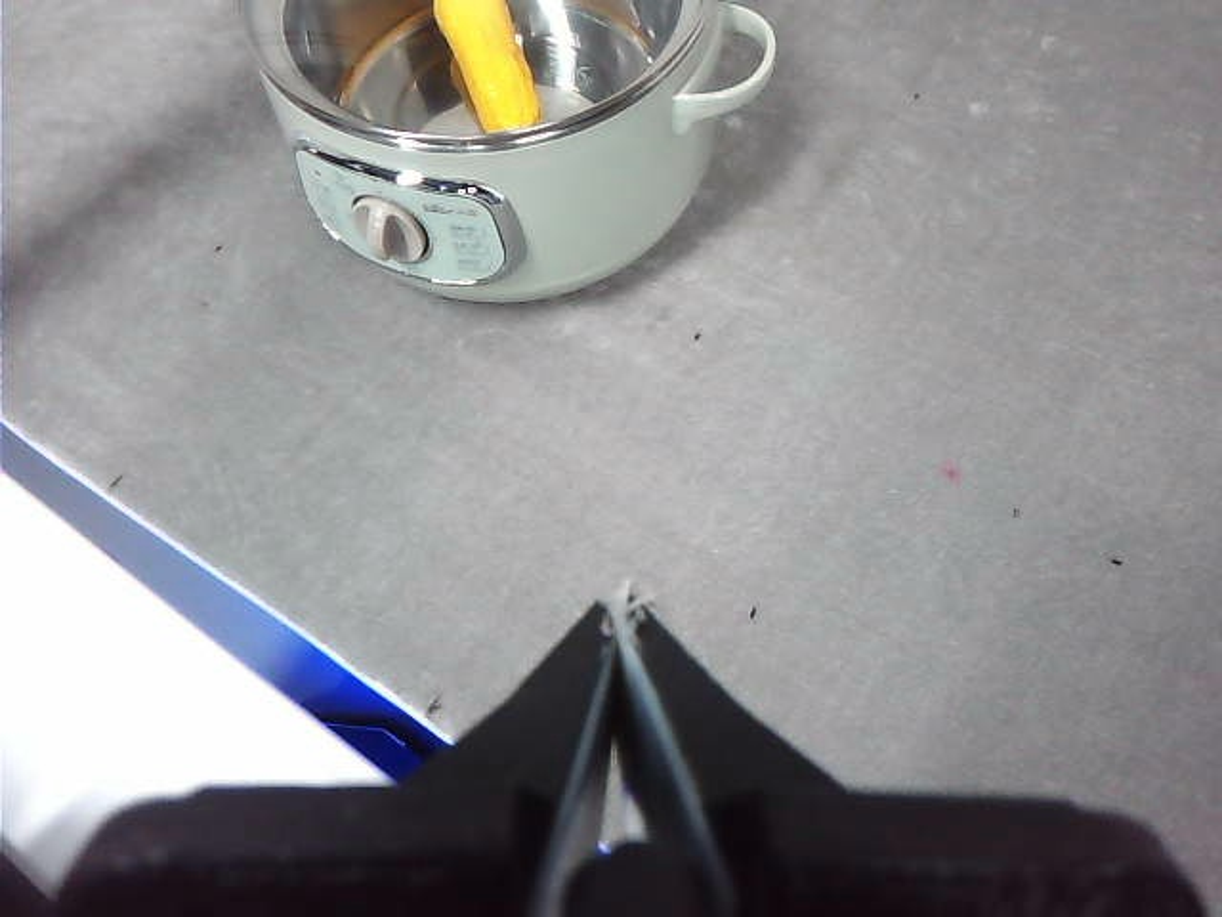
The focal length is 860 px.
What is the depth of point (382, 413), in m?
0.480
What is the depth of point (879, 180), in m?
0.543
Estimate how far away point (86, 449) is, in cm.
47.1
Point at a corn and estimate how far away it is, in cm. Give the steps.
Position in the image: (487, 63)
Endpoints: (459, 72), (522, 50)
Size in pixels = sqrt((522 - 459)**2 + (72 - 50)**2) = 67 px
True size ~ 3.7 cm
Depth = focal length * true size / size in pixels = 860 * 3.7 / 67 = 47.5 cm
